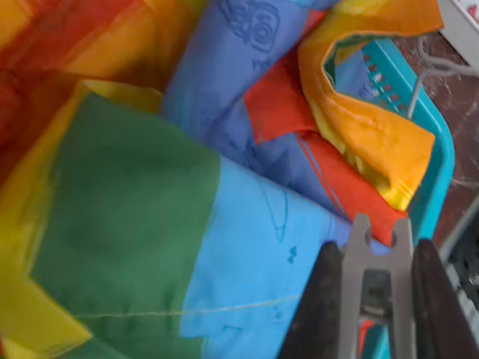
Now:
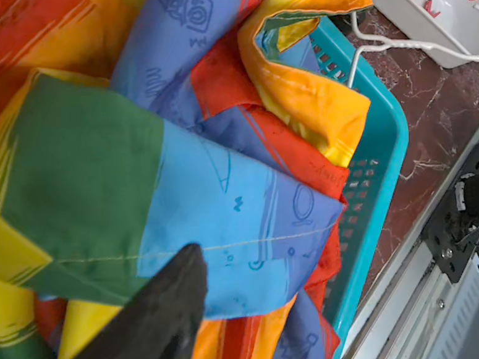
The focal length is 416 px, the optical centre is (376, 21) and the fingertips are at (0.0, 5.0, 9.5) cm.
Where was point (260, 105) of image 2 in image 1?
[316, 131]
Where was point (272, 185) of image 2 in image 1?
[329, 233]
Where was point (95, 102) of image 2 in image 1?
[146, 132]
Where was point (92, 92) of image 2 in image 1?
[143, 120]
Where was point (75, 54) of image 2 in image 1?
[124, 61]
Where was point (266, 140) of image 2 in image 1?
[322, 176]
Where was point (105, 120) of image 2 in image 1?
[156, 155]
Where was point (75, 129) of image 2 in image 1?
[122, 163]
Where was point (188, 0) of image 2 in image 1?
[254, 14]
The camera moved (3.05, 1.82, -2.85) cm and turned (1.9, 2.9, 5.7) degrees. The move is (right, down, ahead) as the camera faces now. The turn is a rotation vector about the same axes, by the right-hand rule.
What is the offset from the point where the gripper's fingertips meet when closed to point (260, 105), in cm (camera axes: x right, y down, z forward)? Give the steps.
Match in image 1: (316, 131)
Lens distortion: small
With the camera's turn undone = (316, 131) rotated by (-1.9, -2.9, -5.7) degrees = (306, 153)
Disparity in y = 153 - 105 = 48 px
Pixels from centre = 153 - 21 = 132 px
Depth = (focal length * move down - pixels from centre * move ahead) / disparity = (416 * 1.82 - 132 * (-2.85)) / 48 = (757.12 - (-376.2)) / 48 = 1133.32 / 48 = 23.6 cm
Right of the camera ≈ -6.6 cm
Down from the camera ≈ 4.5 cm
Offset = (right, down, depth) - fingertips = (-6.6, 4.5, 23.6) - (0.0, 5.0, 9.5) = (-6.6, -0.5, 14.1) cm
Between the fingers? no
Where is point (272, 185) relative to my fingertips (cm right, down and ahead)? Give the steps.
Match in image 1: (329, 233)
Lens distortion: small
With the camera's turn undone = (329, 233) rotated by (-1.9, -2.9, -5.7) degrees = (329, 257)
Disparity in y = 257 - 185 = 72 px
Pixels from centre = 257 - 21 = 236 px
Depth = (focal length * move down - pixels from centre * move ahead) / disparity = (416 * 1.82 - 236 * (-2.85)) / 72 = (757.12 - (-672.6)) / 72 = 1429.72 / 72 = 19.9 cm
Right of the camera ≈ -5.0 cm
Down from the camera ≈ 7.4 cm
Offset = (right, down, depth) - fingertips = (-5.0, 7.4, 19.9) - (0.0, 5.0, 9.5) = (-5.0, 2.4, 10.4) cm
Between the fingers? no
